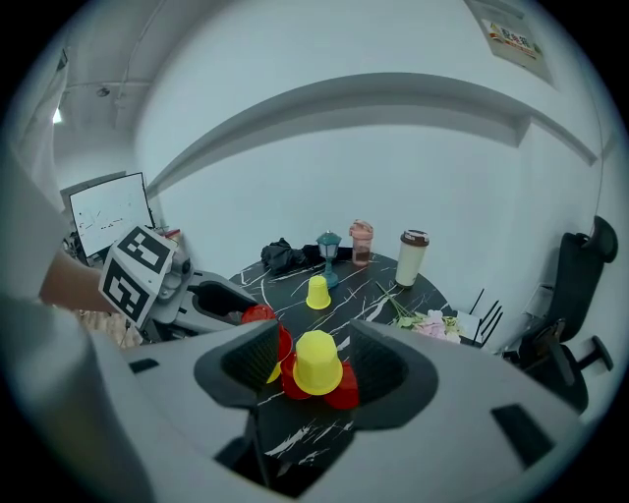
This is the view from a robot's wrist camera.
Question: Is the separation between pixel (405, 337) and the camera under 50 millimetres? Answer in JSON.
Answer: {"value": false}

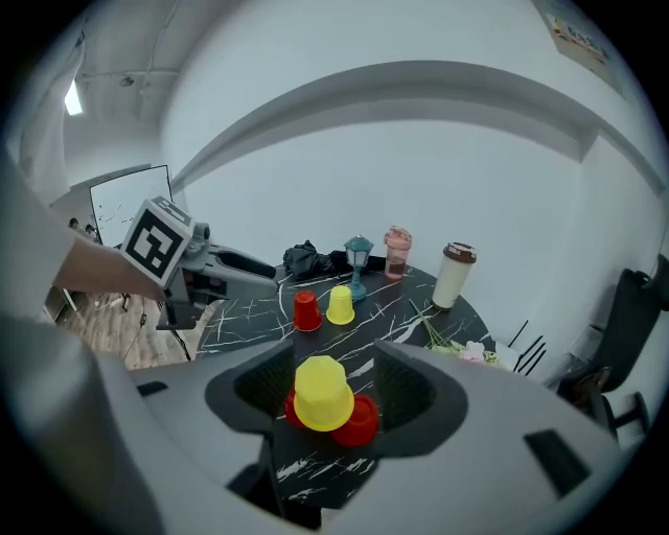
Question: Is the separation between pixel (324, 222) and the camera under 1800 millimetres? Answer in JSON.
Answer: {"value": true}

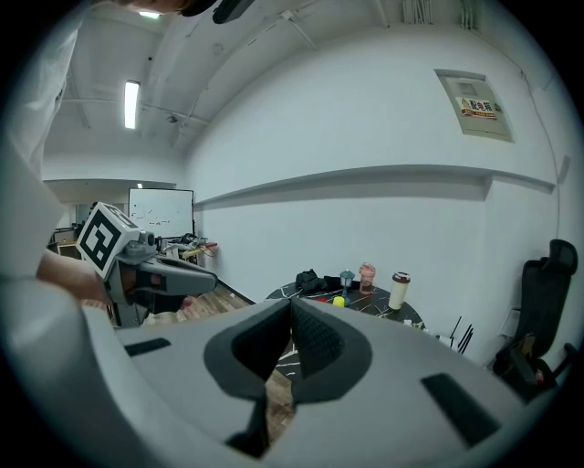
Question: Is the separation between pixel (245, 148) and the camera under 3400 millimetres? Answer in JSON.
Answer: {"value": true}

